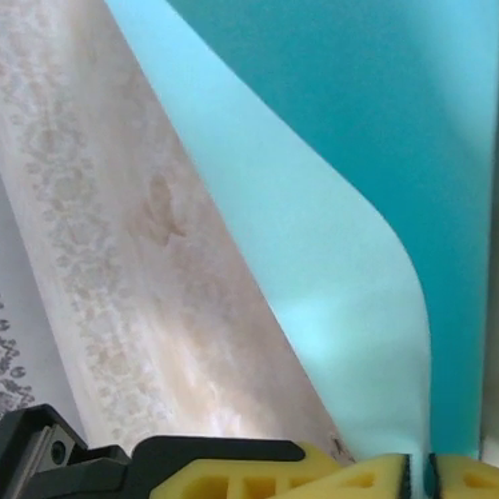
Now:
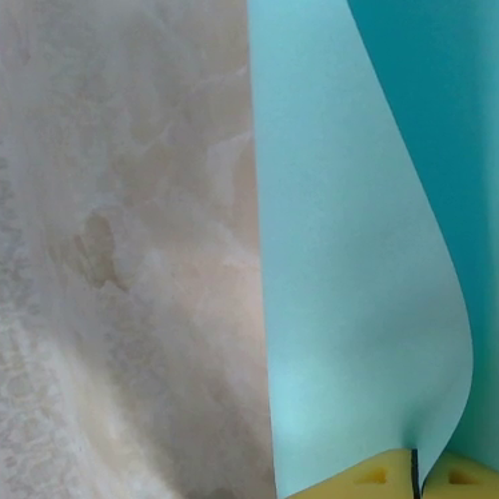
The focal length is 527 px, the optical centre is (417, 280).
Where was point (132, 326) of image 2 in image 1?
[193, 265]
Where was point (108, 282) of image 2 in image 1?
[172, 234]
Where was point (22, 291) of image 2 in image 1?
[114, 280]
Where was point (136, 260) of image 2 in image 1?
[188, 201]
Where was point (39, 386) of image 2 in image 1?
[135, 366]
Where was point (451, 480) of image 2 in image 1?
on the gripper
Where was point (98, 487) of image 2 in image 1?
hidden
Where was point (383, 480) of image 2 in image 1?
on the gripper
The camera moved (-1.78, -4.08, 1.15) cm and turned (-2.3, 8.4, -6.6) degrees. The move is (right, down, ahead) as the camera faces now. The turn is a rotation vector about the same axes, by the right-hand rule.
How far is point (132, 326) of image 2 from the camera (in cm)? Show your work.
In image 1: (193, 265)
Lens distortion: small
With the camera's turn undone = (193, 265) rotated by (2.3, -8.4, 6.6) degrees = (99, 209)
Parallax in y = 209 - 326 = -117 px
Pixels from centre = 209 - 280 = -71 px
Depth = (focal length * move down - pixels from centre * move ahead) / parallax = (527 * (-4.08) - (-71) * 1.15) / (-117) = (-2150.16 - (-81.65)) / (-117) = -2068.51 / (-117) = 17.7 cm
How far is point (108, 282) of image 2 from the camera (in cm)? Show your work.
In image 1: (172, 234)
Lens distortion: small
With the camera's turn undone = (172, 234) rotated by (2.3, -8.4, 6.6) degrees = (78, 173)
Parallax in y = 173 - 282 = -109 px
Pixels from centre = 173 - 280 = -107 px
Depth = (focal length * move down - pixels from centre * move ahead) / parallax = (527 * (-4.08) - (-107) * 1.15) / (-109) = (-2150.16 - (-123.05)) / (-109) = -2027.11 / (-109) = 18.6 cm
